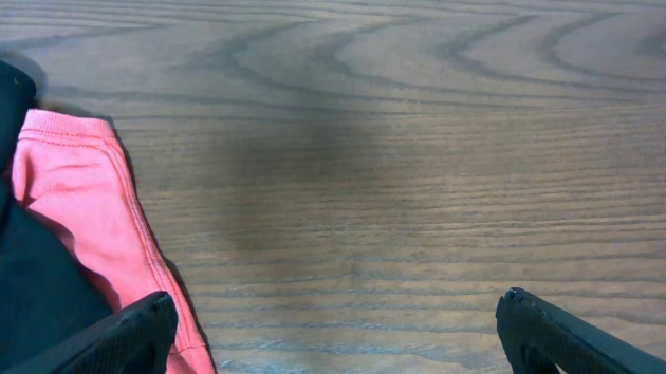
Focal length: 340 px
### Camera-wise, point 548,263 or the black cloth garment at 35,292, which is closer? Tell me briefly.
The black cloth garment at 35,292 is the nearer one.

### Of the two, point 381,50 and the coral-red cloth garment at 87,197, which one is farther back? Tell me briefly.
My answer is point 381,50.

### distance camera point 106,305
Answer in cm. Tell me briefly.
About 21 cm from the camera.

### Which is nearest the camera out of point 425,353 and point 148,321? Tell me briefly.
Point 148,321, by the look of it.

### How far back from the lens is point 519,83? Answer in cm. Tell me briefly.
Somewhere near 30 cm.

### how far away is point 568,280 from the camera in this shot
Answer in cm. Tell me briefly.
That's 25 cm.

